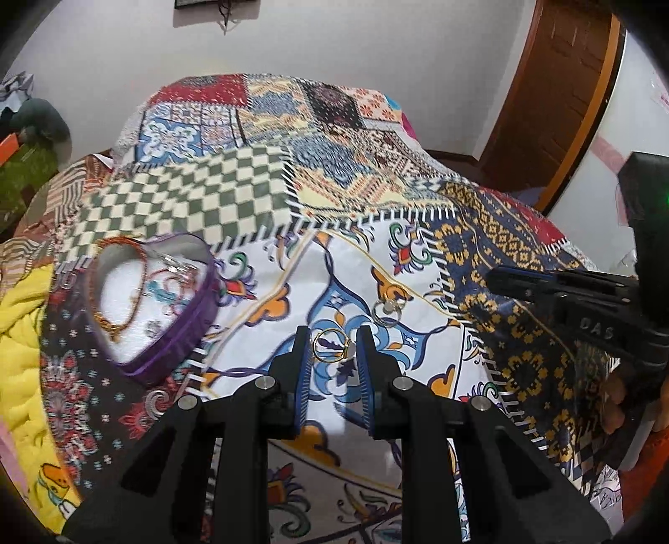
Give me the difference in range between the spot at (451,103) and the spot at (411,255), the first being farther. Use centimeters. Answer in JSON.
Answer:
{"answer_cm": 124.9}
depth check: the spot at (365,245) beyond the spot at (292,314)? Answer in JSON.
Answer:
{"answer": true}
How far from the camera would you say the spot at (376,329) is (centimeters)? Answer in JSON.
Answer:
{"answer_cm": 17.6}
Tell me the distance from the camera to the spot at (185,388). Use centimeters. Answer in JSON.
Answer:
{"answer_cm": 11.6}
